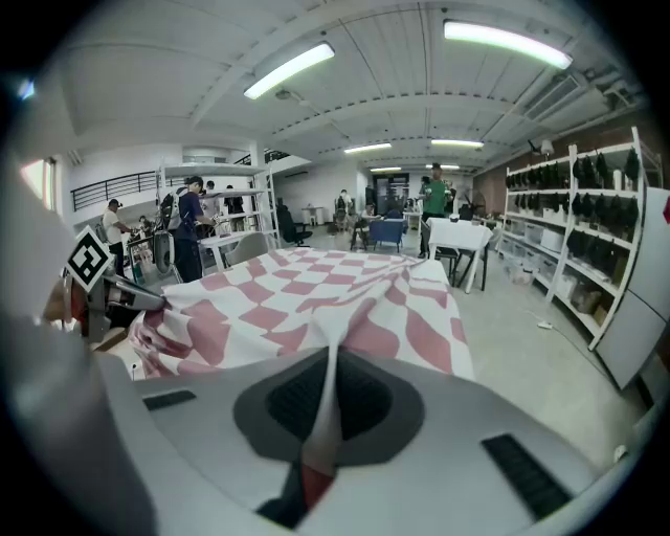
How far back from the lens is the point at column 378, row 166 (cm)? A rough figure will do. 559 cm
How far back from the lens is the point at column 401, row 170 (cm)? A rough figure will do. 540 cm
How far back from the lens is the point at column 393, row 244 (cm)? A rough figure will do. 386 cm
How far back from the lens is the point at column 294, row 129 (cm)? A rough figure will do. 272 cm
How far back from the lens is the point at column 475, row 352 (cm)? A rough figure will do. 88 cm
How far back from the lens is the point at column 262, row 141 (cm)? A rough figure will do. 279 cm
